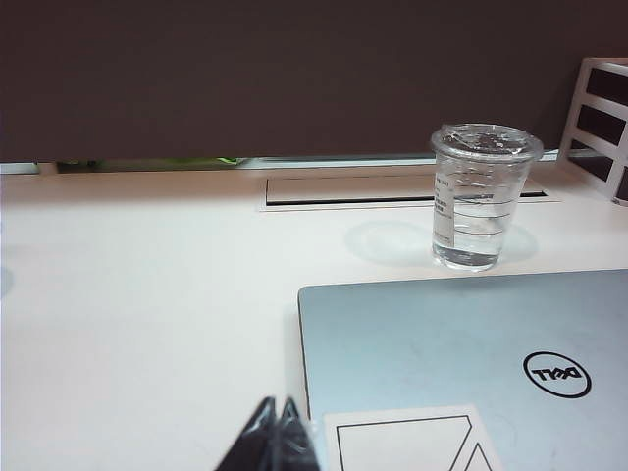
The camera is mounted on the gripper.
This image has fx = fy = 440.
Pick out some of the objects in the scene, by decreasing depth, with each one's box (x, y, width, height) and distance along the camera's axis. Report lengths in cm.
clear plastic cup: [431, 124, 112, 147], 37.3 cm
silver laptop: [298, 270, 330, 201], 29.8 cm

